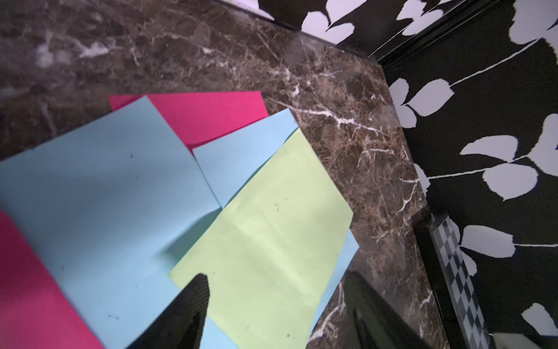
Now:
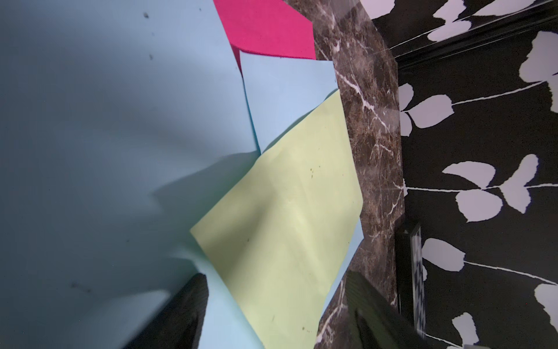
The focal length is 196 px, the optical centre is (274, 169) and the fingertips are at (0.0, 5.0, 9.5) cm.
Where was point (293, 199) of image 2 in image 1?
[261, 233]
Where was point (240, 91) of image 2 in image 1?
[198, 173]
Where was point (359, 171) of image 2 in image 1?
[344, 182]
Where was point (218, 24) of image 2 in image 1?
[174, 137]
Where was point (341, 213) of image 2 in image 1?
[321, 230]
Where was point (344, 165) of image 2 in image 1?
[317, 187]
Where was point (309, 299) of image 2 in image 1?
[293, 311]
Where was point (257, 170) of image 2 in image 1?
[220, 222]
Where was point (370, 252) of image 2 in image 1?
[377, 253]
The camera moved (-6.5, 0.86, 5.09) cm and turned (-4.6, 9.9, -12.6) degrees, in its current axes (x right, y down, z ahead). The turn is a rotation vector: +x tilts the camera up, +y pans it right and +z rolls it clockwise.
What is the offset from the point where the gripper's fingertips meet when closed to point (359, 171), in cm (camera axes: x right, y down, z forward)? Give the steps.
Same point in image 1: (344, 182)
Lens distortion: small
Without the rotation = (344, 182) rotated by (4.6, -9.9, 12.6) degrees = (305, 177)
Shift in x = 305 - 359 = -54 px
Pixels from centre = 305 - 274 = 31 px
Depth = (focal length * move right - pixels from centre * move ahead) / shift = (196 * (-6.5) - 31 * 5.09) / (-54) = (-1274 - 157.79) / (-54) = -1431.79 / (-54) = 26.5 cm
Right of the camera = (x - centre x) * depth / focal length = (359 - 274) * 26.5 / 196 = 11.5 cm
Down from the camera = (y - centre y) * depth / focal length = (171 - 169) * 26.5 / 196 = 0.3 cm
Offset = (right, down, depth) - fingertips = (11.5, 0.3, 26.5) - (0.0, 5.0, 9.5) = (11.5, -4.7, 17.0) cm
Is that point where the fingertips would close? no
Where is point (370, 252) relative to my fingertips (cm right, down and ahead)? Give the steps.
Same point in image 1: (377, 253)
Lens distortion: small
Without the rotation = (377, 253) rotated by (4.6, -9.9, 12.6) degrees = (318, 245)
Shift in x = 318 - 370 = -52 px
Pixels from centre = 318 - 274 = 44 px
Depth = (focal length * move right - pixels from centre * move ahead) / shift = (196 * (-6.5) - 44 * 5.09) / (-52) = (-1274 - 223.96) / (-52) = -1497.96 / (-52) = 28.8 cm
Right of the camera ~ 14.2 cm
Down from the camera ~ 11.5 cm
Offset = (right, down, depth) - fingertips = (14.2, 11.5, 28.8) - (0.0, 5.0, 9.5) = (14.2, 6.5, 19.3) cm
Is that point where the fingertips would close? no
